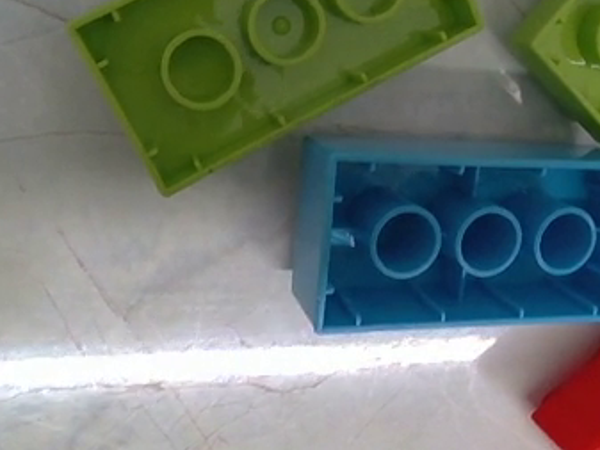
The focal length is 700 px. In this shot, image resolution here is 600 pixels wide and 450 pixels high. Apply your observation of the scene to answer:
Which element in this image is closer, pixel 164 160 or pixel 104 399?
pixel 164 160

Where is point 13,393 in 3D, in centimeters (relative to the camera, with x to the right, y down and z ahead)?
(-5.5, 3.2, 13.5)

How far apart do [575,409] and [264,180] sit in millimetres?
86

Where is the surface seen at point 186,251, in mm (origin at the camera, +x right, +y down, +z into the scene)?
(-22, 5, 135)

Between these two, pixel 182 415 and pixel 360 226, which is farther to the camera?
pixel 182 415

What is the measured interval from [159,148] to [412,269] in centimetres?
4.8

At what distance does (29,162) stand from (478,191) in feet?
0.27

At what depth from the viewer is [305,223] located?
0.420 ft

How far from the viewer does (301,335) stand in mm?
146

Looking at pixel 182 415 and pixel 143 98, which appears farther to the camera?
pixel 182 415

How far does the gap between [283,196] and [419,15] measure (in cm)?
4.2

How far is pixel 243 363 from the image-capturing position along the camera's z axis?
0.474ft

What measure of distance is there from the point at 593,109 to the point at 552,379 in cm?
6.8

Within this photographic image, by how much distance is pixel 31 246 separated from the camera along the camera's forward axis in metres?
0.13

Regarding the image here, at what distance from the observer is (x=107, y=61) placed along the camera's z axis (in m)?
0.11

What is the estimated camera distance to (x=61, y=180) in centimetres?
12.6

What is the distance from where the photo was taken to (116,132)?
0.13 metres

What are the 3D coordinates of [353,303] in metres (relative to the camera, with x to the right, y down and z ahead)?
(0.009, 0.014, 0.124)

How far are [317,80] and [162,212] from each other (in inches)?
1.50

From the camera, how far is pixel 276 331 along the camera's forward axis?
144 millimetres

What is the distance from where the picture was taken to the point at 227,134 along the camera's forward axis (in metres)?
0.12
